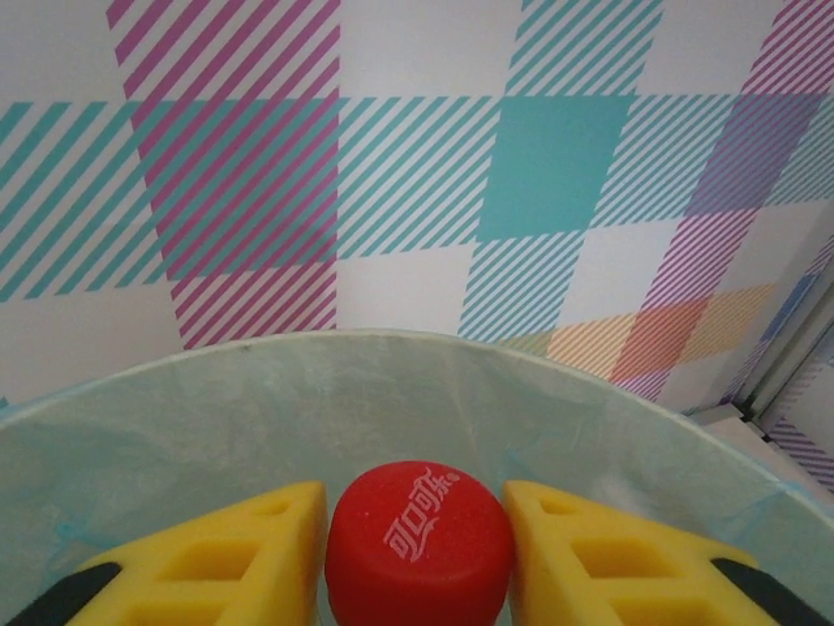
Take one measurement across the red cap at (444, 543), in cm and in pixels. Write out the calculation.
Real span ≈ 2.9 cm
Endpoints: (327, 543), (512, 543)
Span in the image = 512 − 327 = 185 px
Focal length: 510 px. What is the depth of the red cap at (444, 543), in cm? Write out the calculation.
Depth = focal length × real span / span in the image = 510 × 2.9 / 185 = 8.0 cm
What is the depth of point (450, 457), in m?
0.186
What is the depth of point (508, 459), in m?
0.181
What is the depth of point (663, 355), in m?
0.493
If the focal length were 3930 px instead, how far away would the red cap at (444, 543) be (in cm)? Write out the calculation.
Depth = focal length × real span / span in the image = 3930 × 2.9 / 185 = 61.6 cm
